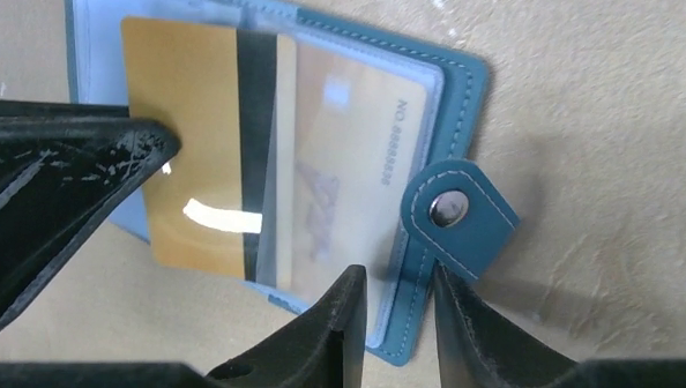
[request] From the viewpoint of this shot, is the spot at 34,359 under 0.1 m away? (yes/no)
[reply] No
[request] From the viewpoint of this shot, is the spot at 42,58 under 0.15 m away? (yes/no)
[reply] No
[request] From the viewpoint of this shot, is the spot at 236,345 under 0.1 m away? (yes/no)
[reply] No
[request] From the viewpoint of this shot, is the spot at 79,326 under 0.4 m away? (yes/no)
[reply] Yes
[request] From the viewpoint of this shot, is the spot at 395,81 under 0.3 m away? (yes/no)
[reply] Yes
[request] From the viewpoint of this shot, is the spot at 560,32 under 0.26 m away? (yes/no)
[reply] Yes
